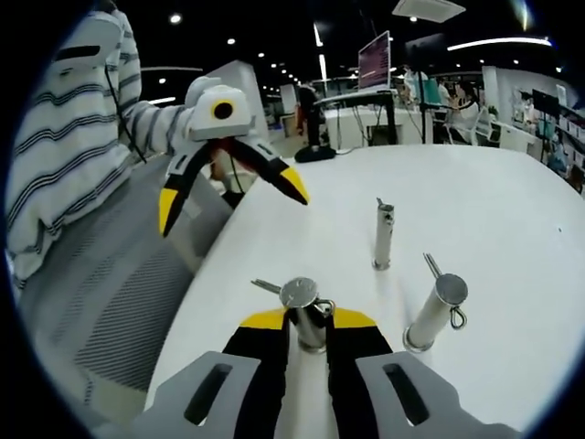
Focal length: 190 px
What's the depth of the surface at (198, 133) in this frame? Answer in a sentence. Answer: The depth of the surface at (198, 133) is 19.2 centimetres.
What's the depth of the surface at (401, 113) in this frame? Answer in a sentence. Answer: The depth of the surface at (401, 113) is 152.6 centimetres.
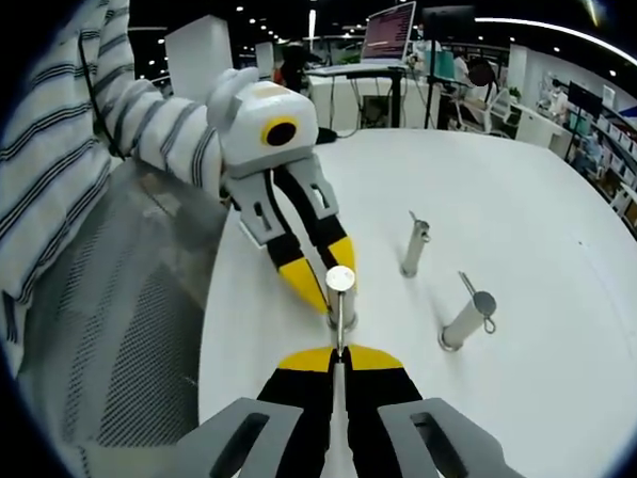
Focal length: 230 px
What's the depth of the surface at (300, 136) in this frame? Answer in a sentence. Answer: The depth of the surface at (300, 136) is 15.4 centimetres.
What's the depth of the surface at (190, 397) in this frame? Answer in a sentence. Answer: The depth of the surface at (190, 397) is 16.1 centimetres.
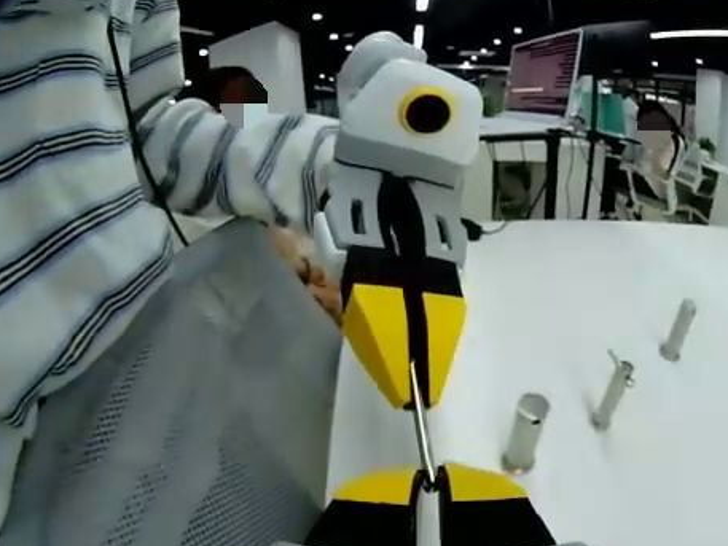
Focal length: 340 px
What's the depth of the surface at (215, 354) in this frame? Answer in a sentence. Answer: The depth of the surface at (215, 354) is 23.0 centimetres.
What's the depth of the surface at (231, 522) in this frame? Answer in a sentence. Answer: The depth of the surface at (231, 522) is 16.0 centimetres.
